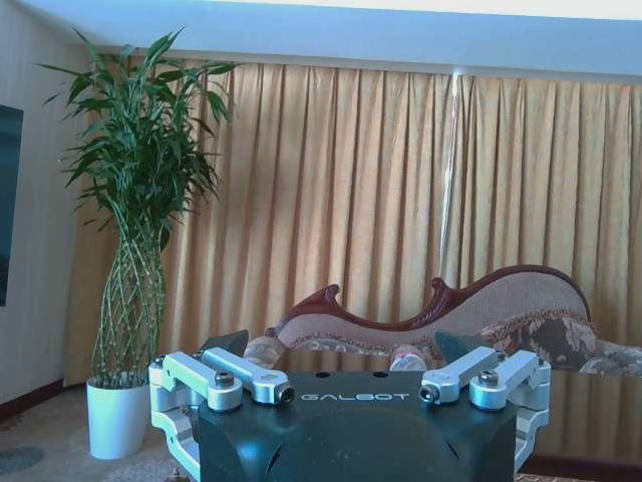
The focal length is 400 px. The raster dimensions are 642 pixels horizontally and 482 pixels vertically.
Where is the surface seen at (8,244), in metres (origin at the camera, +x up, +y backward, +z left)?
(0.010, -1.864, 1.495)

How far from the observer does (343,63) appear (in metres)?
2.659

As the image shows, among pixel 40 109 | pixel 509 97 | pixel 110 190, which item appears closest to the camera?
pixel 110 190

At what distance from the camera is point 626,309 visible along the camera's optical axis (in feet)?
8.508

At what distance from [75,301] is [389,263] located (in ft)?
7.036

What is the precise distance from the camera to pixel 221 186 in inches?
106.84

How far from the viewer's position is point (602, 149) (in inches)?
105.02

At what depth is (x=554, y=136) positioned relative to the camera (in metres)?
2.695

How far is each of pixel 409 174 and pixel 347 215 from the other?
50.6 cm

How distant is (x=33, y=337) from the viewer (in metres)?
2.393

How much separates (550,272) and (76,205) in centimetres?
296.9

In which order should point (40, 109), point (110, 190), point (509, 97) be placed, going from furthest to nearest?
point (509, 97) > point (40, 109) > point (110, 190)

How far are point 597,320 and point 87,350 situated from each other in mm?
3396

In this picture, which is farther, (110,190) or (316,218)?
(316,218)

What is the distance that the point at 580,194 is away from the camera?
8.723ft

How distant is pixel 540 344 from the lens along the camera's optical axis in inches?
70.43

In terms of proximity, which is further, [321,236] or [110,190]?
[321,236]

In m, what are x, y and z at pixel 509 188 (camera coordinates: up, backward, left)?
(0.399, -2.689, -1.277)

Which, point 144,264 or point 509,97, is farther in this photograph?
point 509,97

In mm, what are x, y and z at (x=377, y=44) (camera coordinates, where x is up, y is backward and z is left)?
(1170, -2276, -320)

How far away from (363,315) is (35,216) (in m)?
2.103

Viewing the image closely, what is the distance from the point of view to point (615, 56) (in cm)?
222.4

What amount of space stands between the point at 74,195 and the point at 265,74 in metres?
1.527
